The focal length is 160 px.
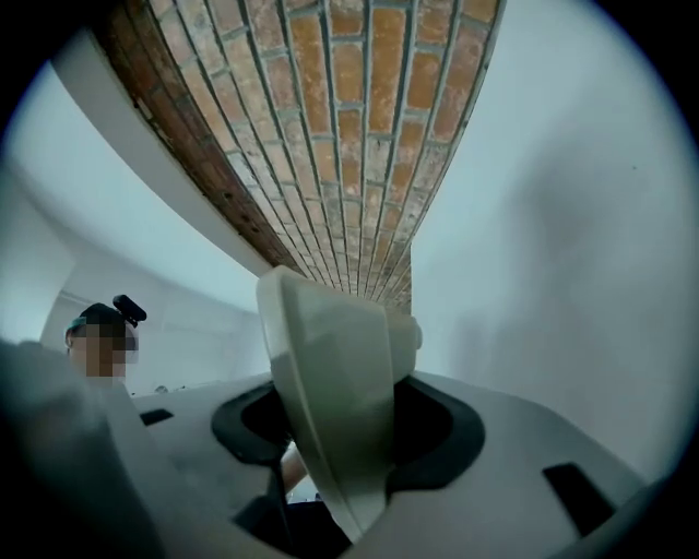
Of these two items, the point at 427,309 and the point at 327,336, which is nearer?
the point at 327,336

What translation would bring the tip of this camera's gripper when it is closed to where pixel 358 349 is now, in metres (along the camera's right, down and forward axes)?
(0.011, -0.022, -0.034)

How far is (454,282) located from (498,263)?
0.116 metres

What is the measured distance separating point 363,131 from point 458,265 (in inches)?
12.34

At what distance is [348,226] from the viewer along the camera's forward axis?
54.6 cm

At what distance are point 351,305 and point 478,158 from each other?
0.316 meters

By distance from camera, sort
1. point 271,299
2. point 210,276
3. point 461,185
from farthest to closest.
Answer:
point 210,276
point 461,185
point 271,299

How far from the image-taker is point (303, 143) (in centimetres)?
28.2

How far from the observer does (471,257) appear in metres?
0.234

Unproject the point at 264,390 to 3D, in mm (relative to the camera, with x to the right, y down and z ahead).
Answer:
(-39, 50, 63)

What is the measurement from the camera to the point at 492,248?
0.600 feet

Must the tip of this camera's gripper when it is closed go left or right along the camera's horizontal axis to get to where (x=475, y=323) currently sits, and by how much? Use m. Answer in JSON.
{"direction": "right", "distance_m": 0.197}

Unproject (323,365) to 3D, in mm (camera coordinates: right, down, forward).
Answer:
(-11, 35, 65)

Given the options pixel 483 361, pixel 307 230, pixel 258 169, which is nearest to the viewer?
pixel 483 361

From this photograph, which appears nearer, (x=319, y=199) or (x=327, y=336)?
(x=327, y=336)

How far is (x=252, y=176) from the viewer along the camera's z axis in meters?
0.364

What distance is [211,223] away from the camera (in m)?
0.432

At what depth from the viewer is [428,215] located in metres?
0.415

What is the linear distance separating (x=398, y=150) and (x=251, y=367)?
1.845 m

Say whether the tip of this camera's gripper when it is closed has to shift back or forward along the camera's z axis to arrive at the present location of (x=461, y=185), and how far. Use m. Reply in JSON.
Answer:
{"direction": "forward", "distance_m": 0.144}

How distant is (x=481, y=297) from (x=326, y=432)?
25.3cm

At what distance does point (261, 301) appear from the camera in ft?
0.213

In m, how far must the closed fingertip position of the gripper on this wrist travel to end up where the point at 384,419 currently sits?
0.047

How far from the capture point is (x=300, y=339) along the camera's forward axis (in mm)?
62

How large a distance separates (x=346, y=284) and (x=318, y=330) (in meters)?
1.061

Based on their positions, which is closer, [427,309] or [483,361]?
[483,361]

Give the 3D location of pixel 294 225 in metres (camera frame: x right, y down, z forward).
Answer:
(-0.206, -0.208, 0.570)
